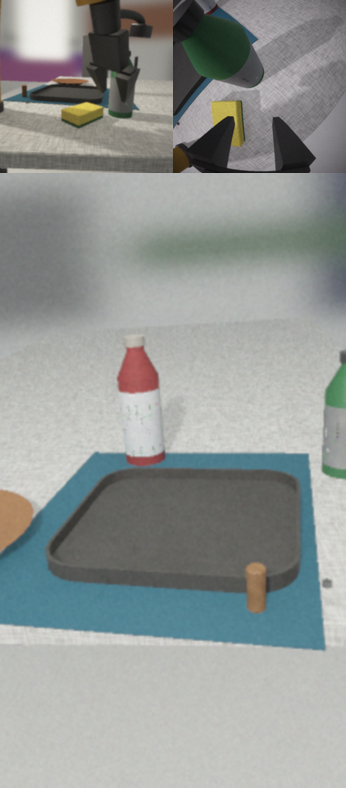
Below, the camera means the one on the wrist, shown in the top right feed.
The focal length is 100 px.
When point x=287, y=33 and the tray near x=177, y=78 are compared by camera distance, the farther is the tray near x=177, y=78.
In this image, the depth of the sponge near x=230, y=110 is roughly 164 mm.
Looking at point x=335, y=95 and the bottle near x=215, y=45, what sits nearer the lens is the bottle near x=215, y=45.
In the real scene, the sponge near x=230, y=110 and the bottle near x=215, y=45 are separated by 127 mm, point to point.
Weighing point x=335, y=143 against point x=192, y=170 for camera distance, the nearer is point x=335, y=143.
